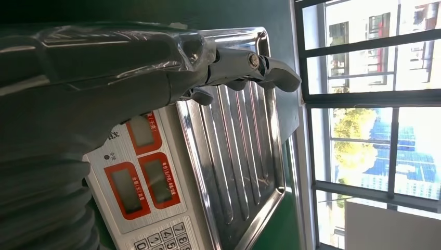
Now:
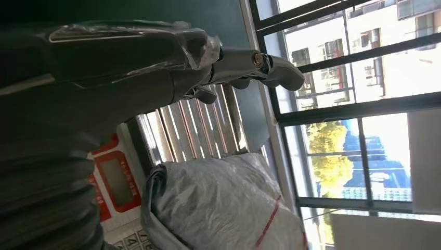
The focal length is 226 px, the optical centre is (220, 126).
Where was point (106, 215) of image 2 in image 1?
[146, 209]
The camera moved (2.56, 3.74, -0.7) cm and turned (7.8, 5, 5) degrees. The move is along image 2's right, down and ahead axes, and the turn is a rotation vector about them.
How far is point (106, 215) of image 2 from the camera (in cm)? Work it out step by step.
Match in image 1: (146, 209)
Lens distortion: small
With the camera's turn undone = (146, 209) rotated by (-7.8, -5, -5) degrees = (127, 257)
Disparity in y = 257 - 215 = 42 px
Pixels from centre = 257 - 126 = 131 px
Depth = (focal length * move down - pixels from centre * move ahead) / disparity = (226 * 3.74 - 131 * (-0.7)) / 42 = (845.24 - (-91.7)) / 42 = 936.94 / 42 = 22.3 cm
